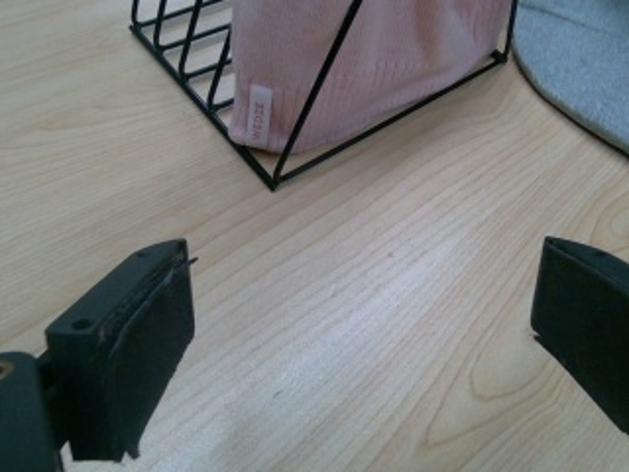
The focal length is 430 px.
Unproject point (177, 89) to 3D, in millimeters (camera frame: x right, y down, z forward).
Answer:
(-80, -85, 249)

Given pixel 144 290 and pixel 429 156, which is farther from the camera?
pixel 429 156

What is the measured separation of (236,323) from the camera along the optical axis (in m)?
0.177

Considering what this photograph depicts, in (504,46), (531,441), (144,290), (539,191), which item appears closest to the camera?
(144,290)

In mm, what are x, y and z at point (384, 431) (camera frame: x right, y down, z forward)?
(26, 73, 158)

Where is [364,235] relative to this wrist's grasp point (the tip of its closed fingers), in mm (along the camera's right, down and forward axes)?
(14, -8, 91)

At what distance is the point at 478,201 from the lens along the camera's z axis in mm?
220

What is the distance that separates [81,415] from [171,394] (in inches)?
4.00

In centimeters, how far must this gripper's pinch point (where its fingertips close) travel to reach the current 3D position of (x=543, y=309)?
4.6

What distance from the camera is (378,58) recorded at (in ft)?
0.655

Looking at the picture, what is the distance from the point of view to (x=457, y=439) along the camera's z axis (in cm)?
15.8

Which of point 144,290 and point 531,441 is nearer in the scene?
point 144,290

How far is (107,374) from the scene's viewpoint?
6.4 cm

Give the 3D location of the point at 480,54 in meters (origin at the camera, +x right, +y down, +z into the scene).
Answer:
(0.105, -0.115, 0.267)

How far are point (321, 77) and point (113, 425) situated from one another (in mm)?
150

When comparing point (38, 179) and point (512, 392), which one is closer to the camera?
point (512, 392)

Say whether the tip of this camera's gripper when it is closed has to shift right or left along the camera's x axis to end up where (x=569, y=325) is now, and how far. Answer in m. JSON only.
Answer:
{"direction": "right", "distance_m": 0.041}

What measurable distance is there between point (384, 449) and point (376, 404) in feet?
0.052

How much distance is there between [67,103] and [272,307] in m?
0.168

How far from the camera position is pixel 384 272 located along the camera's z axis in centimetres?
19.4

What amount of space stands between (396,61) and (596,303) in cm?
16.3

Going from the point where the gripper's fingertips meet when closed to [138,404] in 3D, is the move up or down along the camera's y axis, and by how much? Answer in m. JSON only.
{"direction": "down", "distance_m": 0.021}

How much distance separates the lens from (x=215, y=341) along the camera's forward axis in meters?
0.172

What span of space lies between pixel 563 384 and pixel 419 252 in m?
0.079

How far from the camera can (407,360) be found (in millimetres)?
173

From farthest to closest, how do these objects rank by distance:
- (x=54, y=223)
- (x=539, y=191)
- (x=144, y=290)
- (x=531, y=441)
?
(x=539, y=191)
(x=54, y=223)
(x=531, y=441)
(x=144, y=290)

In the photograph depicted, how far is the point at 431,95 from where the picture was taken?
10.19 inches
